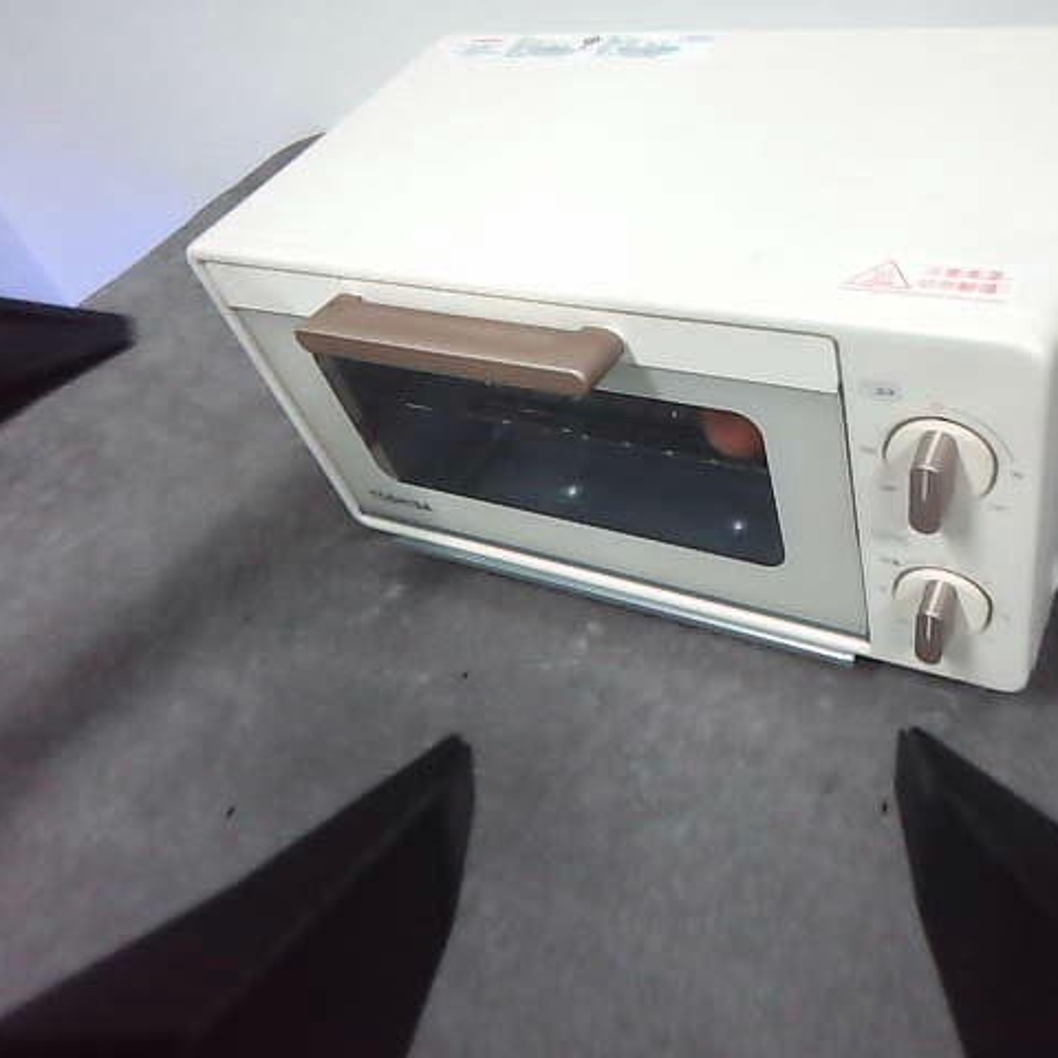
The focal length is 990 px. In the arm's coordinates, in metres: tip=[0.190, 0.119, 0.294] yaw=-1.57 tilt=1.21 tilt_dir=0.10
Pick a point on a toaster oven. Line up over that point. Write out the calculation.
Toaster oven: pixel (728, 331)
Going straight down, the gripper lands: below the image
Offset right in the image ≈ -0.003 m
Offset up in the image ≈ 0.213 m
Image right, in the arm's axes = (cos(yaw), sin(yaw)) = (cos(-1.57), sin(-1.57)) = (0.001, -1.000)
Image up, in the arm's axes = (-sin(yaw), cos(yaw)) = (1.000, 0.001)
Move = offset right · image right + offset up · image up = -0.003 · (0.001, -1.000) + 0.213 · (1.000, 0.001) = (0.213, 0.003) m
Goal = tip + move = (0.190, 0.119) + (0.213, 0.003) = (0.403, 0.122) m
Distance to move = √(0.213² + 0.003²) = 0.213 m
Lined up before the move (within 0.02 m)? 0.213 ≥ 0.02, so no
